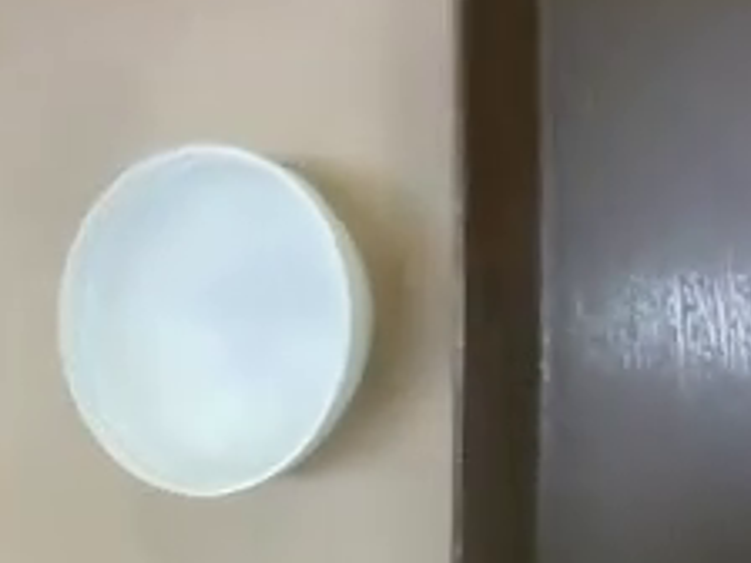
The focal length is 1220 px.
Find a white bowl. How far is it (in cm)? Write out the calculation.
Position in the image: (209, 296)
Edge pixels: (216, 149), (216, 494)
Size in pixels = 494 - 149 = 345 px
Physical size ≈ 11.4 cm
Depth = focal length · physical size / size in pixels = 1220 · 11.4 / 345 = 40.3 cm
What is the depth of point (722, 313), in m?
0.34
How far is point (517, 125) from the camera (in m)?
0.36
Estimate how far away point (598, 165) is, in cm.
36.1
